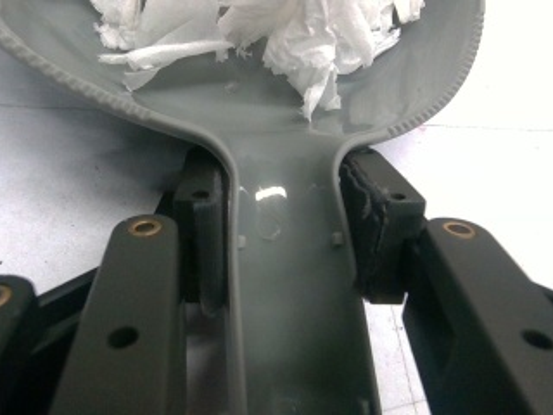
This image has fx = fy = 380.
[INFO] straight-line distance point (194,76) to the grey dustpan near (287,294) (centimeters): 7.2
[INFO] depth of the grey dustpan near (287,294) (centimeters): 8.4
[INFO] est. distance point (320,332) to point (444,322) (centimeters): 2.5
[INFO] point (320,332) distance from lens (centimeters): 8.2
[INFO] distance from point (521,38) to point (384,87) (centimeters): 10.8
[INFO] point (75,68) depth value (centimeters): 9.6
